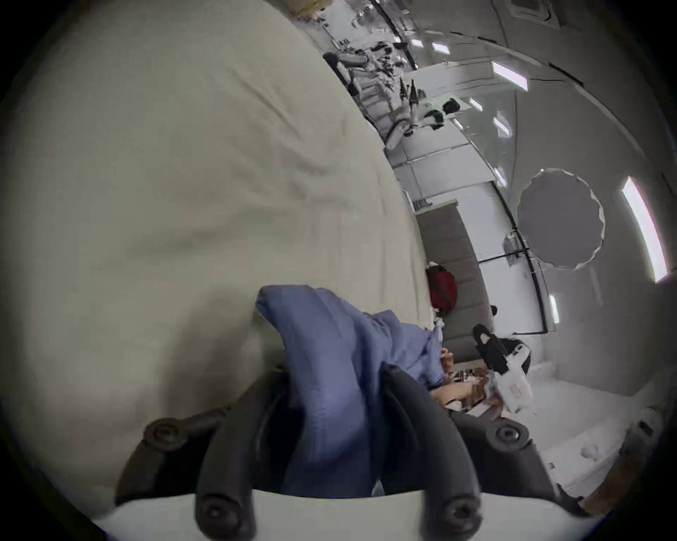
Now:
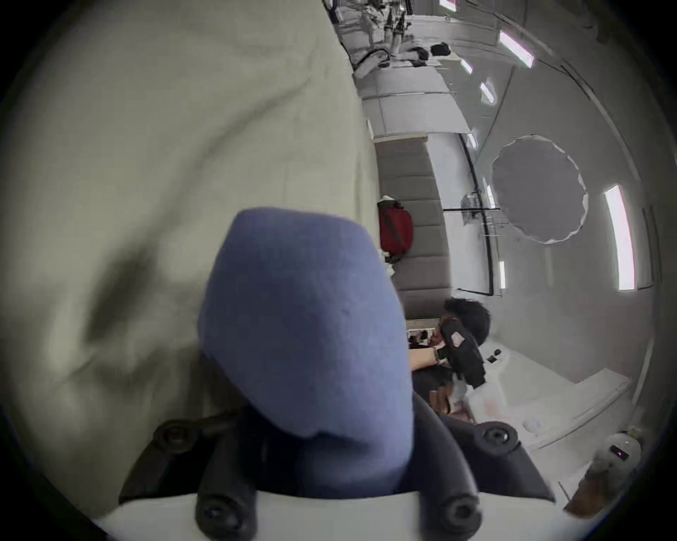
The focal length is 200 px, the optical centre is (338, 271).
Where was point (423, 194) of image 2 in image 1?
[460, 255]
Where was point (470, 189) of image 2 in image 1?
[509, 229]
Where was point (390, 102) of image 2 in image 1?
[420, 165]
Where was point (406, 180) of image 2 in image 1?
[445, 245]
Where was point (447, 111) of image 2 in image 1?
[470, 162]
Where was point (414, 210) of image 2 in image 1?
[455, 270]
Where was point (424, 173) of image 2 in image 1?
[459, 235]
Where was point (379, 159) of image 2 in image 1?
[421, 228]
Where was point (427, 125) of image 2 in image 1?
[458, 181]
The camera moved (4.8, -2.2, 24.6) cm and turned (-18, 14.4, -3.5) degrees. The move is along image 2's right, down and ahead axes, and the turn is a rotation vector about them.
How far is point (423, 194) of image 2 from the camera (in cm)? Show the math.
In image 1: (460, 255)
Lens distortion: too large to triangulate
Depth ~ 100.4 cm
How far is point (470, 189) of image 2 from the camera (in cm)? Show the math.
In image 1: (509, 229)
Lens distortion: too large to triangulate
Depth ~ 575.6 cm
